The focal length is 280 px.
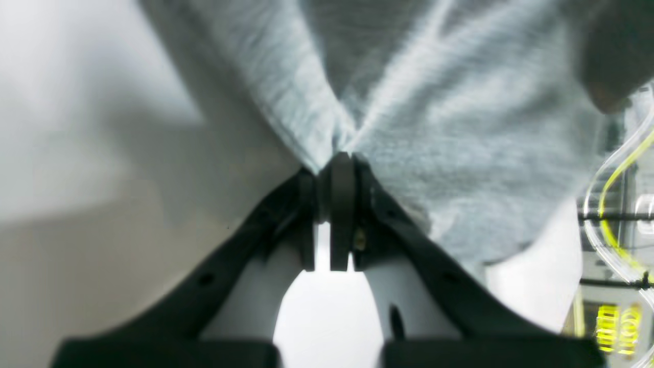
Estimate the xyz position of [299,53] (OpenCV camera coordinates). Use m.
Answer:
(-0.013, -0.053, 0.111)

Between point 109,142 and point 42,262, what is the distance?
3.7cm

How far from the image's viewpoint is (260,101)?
11.0 centimetres

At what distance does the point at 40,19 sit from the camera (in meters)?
0.073

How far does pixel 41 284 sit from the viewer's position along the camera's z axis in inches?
2.89

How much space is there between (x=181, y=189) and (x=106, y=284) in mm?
35

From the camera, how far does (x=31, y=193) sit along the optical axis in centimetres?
7.2

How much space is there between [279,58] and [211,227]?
0.070 meters

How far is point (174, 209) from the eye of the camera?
0.096 metres

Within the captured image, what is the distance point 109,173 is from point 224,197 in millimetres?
36

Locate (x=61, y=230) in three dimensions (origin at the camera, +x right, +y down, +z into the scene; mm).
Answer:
(-76, 12, 77)

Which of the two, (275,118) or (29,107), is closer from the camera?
(29,107)

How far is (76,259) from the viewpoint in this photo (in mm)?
79

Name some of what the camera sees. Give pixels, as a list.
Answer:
- fabric [434, 128]

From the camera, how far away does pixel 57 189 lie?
0.076m

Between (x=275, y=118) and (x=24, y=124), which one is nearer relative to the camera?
(x=24, y=124)

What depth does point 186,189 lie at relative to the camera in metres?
0.098
